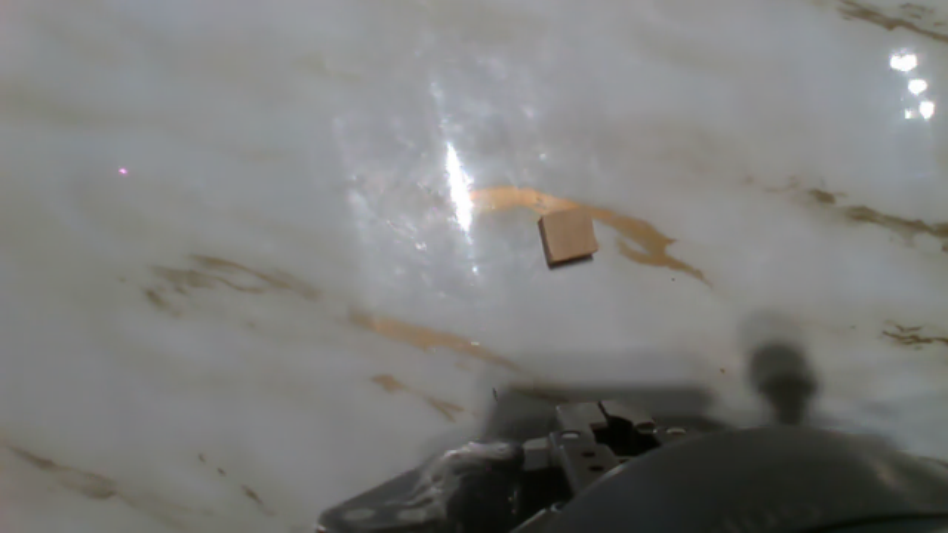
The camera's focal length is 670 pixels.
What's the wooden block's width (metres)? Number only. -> 0.022
